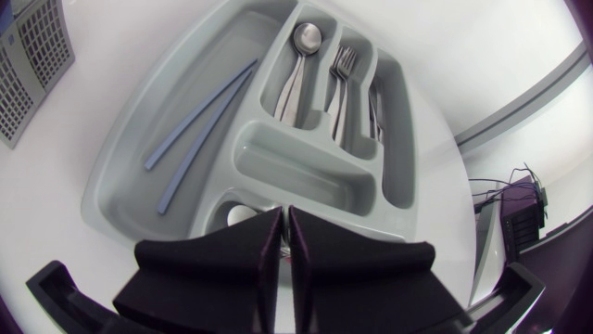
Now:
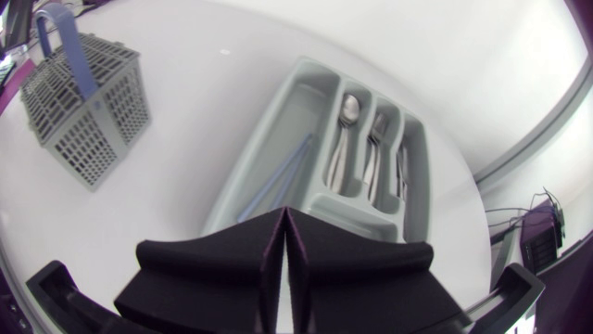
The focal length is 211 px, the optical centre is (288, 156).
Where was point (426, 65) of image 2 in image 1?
[403, 15]
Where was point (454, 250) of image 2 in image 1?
[439, 217]
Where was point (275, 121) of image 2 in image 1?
[212, 45]
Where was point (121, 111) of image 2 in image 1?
[38, 46]
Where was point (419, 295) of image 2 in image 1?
on the gripper
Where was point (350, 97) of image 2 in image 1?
[310, 25]
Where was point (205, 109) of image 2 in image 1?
[132, 38]
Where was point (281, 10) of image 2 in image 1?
out of view
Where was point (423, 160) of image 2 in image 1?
[403, 102]
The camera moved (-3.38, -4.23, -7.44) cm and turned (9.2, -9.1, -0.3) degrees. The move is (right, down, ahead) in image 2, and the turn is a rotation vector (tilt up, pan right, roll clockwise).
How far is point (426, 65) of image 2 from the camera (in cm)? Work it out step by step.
Match in image 1: (403, 15)
Lens distortion: too large to triangulate
Depth ≈ 49.0 cm
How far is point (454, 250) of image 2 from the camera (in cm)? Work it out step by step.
Match in image 1: (439, 217)
Lens distortion: too large to triangulate
Depth ≈ 29.1 cm
